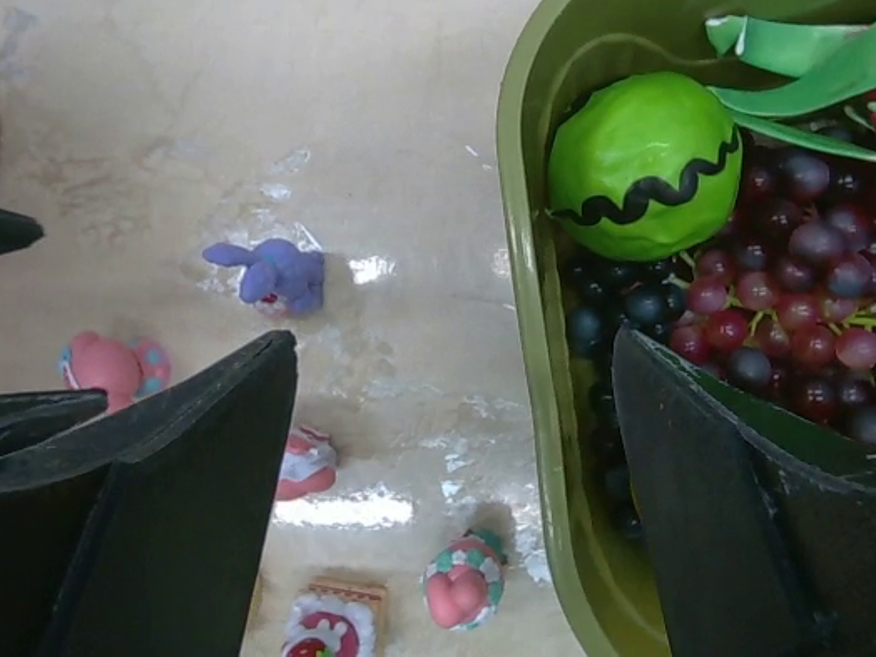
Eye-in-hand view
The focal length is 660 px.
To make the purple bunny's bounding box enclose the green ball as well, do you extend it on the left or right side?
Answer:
right
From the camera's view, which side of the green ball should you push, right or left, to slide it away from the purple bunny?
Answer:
left
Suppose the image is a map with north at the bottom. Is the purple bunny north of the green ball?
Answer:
yes
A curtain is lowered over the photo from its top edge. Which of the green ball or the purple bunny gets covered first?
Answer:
the green ball
